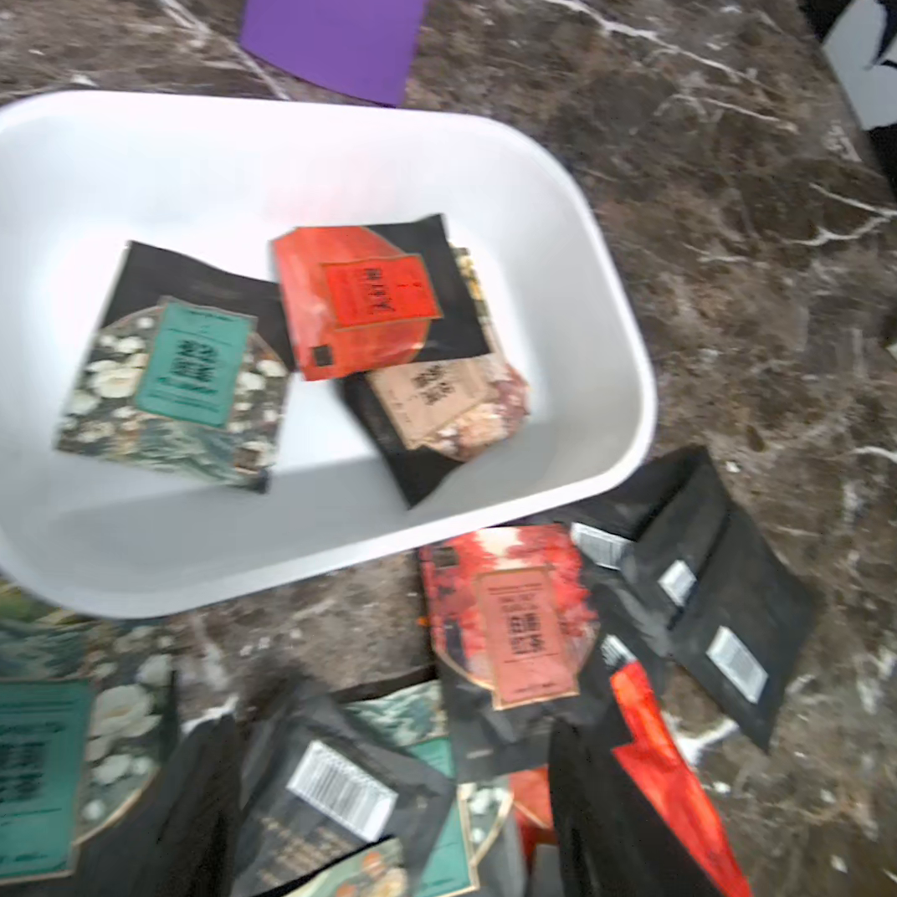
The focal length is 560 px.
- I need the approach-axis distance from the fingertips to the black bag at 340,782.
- 0.061 m.
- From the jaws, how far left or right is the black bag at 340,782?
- 0.024 m to the left.
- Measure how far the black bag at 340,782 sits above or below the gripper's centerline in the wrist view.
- 0.103 m down.
